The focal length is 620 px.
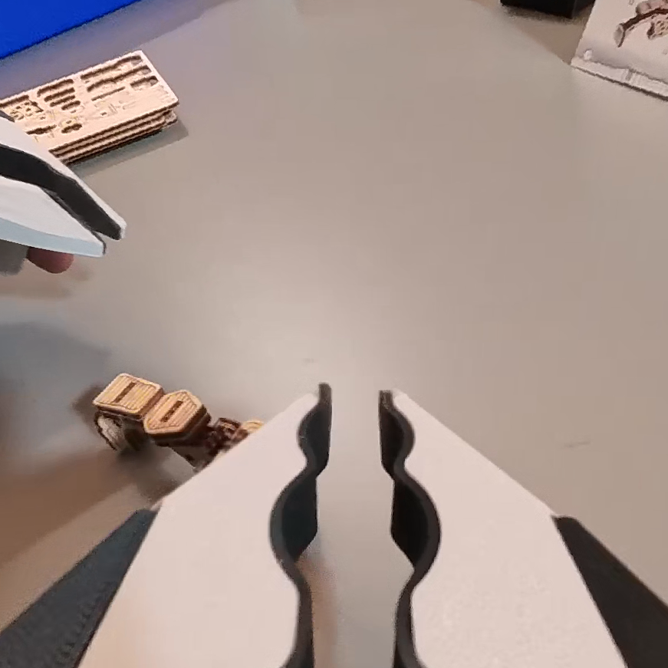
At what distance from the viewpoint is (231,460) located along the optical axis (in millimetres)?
105

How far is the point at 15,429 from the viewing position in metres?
0.25

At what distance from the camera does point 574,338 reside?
23.7cm

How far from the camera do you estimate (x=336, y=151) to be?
0.36 m

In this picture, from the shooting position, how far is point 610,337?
23.5 cm

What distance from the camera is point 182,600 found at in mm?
75
